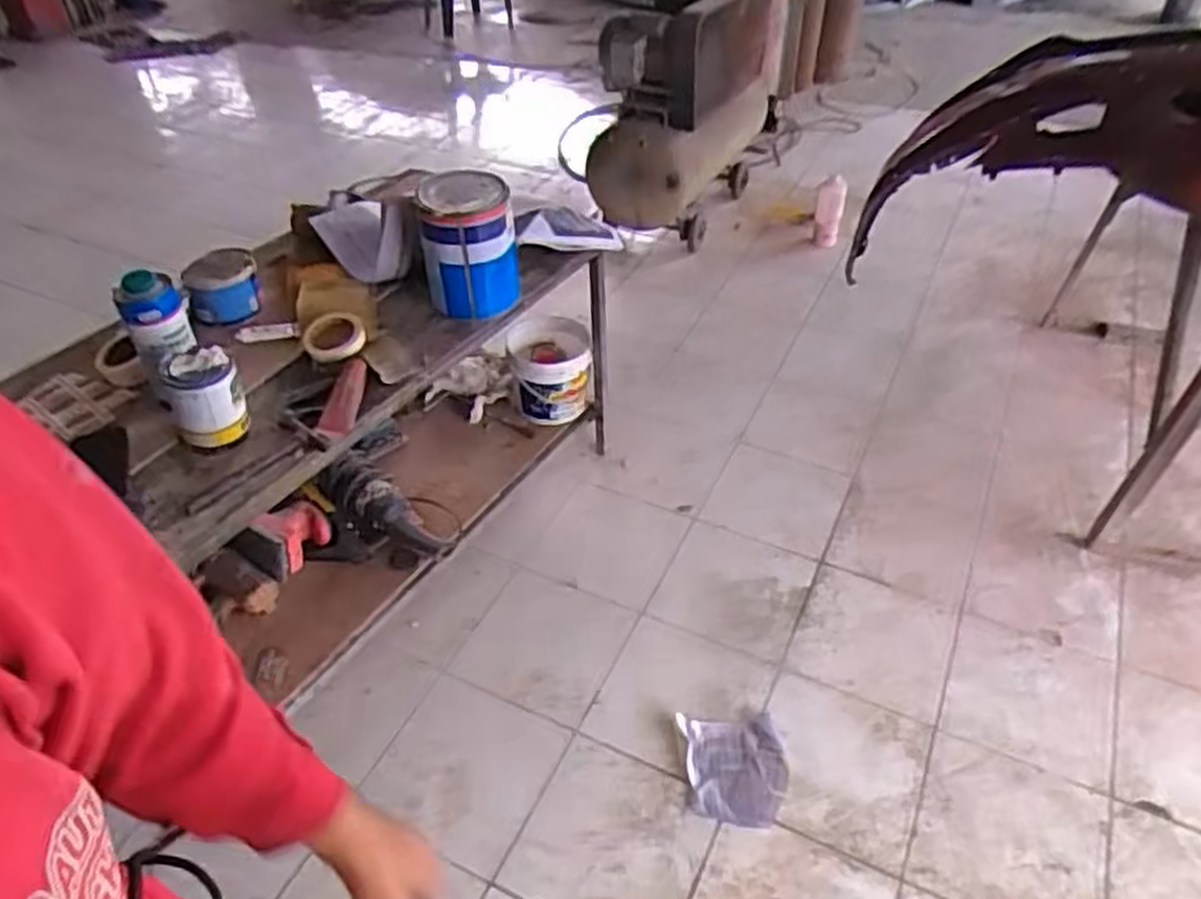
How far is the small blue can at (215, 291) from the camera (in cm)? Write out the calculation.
Endpoints: (181, 286), (260, 286)
True span ≈ 13.6 cm
Span in the image = 260 - 181 = 79 px
Focal length ≈ 840 px
Depth = focal length * true span / span in the image = 840 * 13.6 / 79 = 144.6 cm
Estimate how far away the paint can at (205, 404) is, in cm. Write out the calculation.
Endpoints: (192, 349), (221, 448)
True span ≈ 15.0 cm
Span in the image = sqrt((221 - 192)^2 + (448 - 349)^2) = 103 px
Depth = focal length * true span / span in the image = 840 * 15.0 / 103 = 122.3 cm
